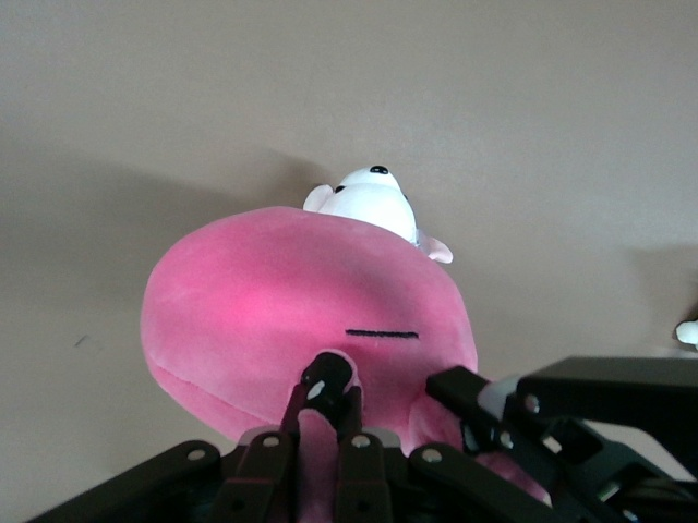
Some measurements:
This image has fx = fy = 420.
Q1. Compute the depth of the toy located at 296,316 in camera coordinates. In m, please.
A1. Maybe 0.188 metres.

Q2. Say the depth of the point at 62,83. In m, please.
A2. Roughly 0.390 metres.

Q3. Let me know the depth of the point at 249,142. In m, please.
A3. Roughly 0.453 metres.

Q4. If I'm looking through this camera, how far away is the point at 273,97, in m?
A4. That's 0.447 metres.

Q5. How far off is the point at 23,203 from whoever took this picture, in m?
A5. Somewhere near 0.410 metres.

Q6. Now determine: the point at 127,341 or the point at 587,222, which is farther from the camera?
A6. That's the point at 587,222.

